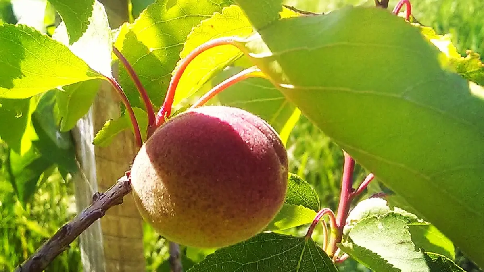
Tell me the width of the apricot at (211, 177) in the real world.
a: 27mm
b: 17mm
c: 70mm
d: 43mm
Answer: d
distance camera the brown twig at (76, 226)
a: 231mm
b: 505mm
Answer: a
